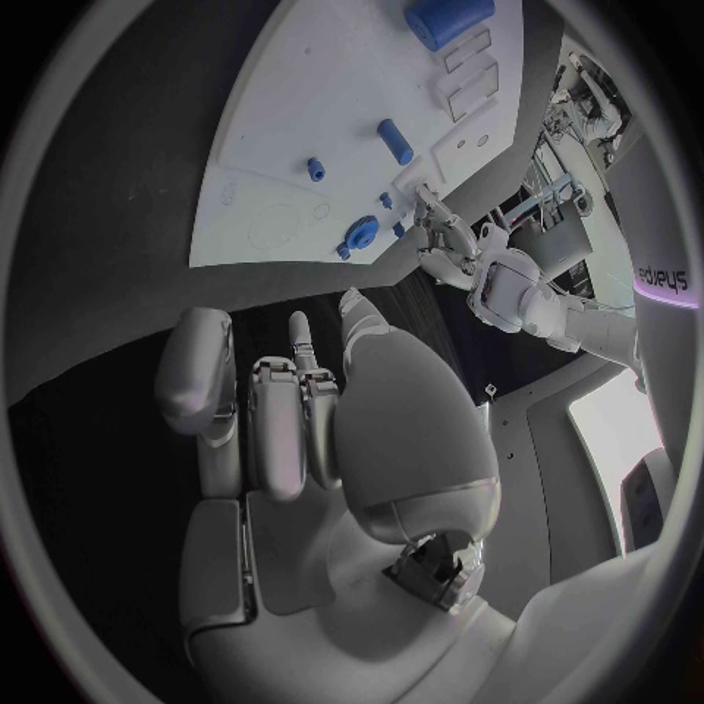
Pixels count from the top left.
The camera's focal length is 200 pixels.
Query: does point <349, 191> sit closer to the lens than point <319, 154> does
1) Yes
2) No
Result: 2)
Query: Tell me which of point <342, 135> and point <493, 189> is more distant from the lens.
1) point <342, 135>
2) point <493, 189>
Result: 2)
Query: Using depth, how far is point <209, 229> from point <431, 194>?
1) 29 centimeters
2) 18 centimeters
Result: 1)
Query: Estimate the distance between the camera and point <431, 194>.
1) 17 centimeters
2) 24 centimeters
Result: 2)
